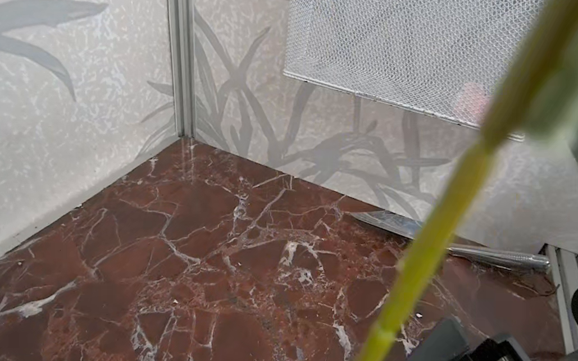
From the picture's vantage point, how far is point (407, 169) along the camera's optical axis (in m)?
0.70

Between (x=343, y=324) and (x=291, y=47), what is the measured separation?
15.10 inches

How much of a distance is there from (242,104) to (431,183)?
0.39 metres

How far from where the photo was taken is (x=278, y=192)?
26.83 inches

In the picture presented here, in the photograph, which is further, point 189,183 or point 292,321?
point 189,183

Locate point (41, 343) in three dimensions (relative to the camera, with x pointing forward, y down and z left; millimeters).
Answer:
(398, 170, 275)

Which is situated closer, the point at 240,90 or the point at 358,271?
the point at 358,271

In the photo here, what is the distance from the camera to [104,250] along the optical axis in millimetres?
518

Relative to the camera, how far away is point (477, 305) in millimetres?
526

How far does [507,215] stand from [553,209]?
65 millimetres

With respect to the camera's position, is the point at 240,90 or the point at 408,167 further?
the point at 240,90

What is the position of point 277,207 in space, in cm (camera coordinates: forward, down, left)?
(64.8, 4.5, 2.2)

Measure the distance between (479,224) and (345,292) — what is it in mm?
323

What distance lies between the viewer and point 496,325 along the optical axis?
1.643 ft

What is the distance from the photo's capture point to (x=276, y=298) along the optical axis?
1.605 ft

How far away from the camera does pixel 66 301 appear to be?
44.5cm

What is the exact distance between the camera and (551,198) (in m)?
0.62
